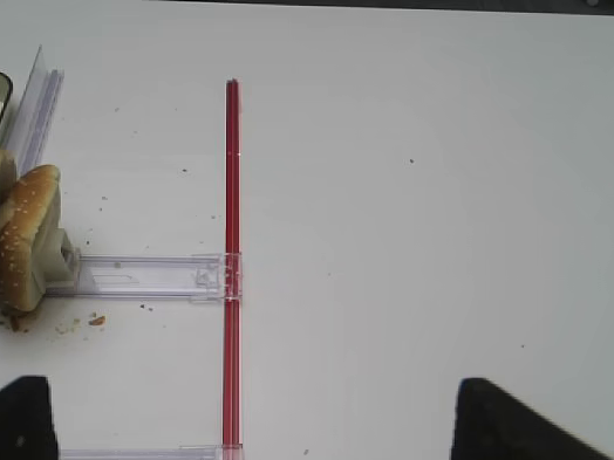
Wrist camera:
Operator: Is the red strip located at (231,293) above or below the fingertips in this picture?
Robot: above
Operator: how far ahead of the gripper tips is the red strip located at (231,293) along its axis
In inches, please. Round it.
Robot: 10 in
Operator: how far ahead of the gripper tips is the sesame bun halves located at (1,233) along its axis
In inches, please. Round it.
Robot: 8 in
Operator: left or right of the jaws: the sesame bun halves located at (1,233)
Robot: left
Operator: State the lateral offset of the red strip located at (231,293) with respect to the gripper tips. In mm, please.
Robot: left: 15 mm
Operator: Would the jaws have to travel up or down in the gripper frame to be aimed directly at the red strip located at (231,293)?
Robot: down
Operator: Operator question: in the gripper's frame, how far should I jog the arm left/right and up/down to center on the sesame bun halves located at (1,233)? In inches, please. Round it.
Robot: left: 6 in, down: 1 in
